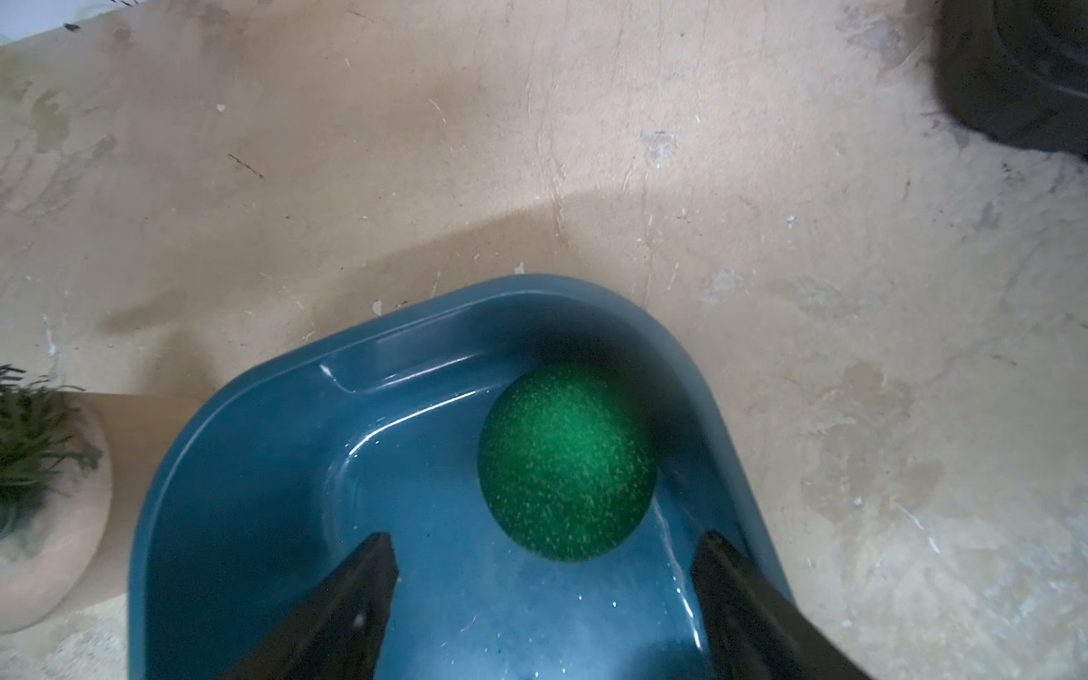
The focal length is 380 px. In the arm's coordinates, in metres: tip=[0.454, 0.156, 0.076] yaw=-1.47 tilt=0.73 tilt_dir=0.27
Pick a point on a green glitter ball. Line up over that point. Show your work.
Green glitter ball: pixel (568, 461)
Spot straight below the gripper: (551, 542)
Error right in the image ≈ 0.005 m
Error up in the image ≈ 0.021 m
Image right, in the arm's axes = (cos(yaw), sin(yaw)) = (cos(-1.47), sin(-1.47)) = (0.101, -0.995)
Image up, in the arm's axes = (-sin(yaw), cos(yaw)) = (0.995, 0.101)
Move = error right × image right + error up × image up = 0.005 × (0.101, -0.995) + 0.021 × (0.995, 0.101) = (0.021, -0.003) m
New position = tip + move = (0.454, 0.156) + (0.021, -0.003) = (0.475, 0.153) m
Length of the move = √(0.021² + (-0.003)²) = 0.021 m
Lined up before moving (within 0.02 m)? 0.021 ≥ 0.02, so no
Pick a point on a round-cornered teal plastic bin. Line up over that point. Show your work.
Round-cornered teal plastic bin: pixel (326, 451)
Spot straight below the gripper: (551, 542)
Error right in the image ≈ -0.097 m
Error up in the image ≈ 0.022 m
Image right, in the arm's axes = (cos(yaw), sin(yaw)) = (cos(-1.47), sin(-1.47)) = (0.101, -0.995)
Image up, in the arm's axes = (-sin(yaw), cos(yaw)) = (0.995, 0.101)
Move = error right × image right + error up × image up = -0.097 × (0.101, -0.995) + 0.022 × (0.995, 0.101) = (0.012, 0.099) m
New position = tip + move = (0.454, 0.156) + (0.012, 0.099) = (0.466, 0.255) m
Length of the move = √(0.012² + 0.099²) = 0.100 m
Lined up before moving (within 0.02 m)? 0.100 ≥ 0.02, so no
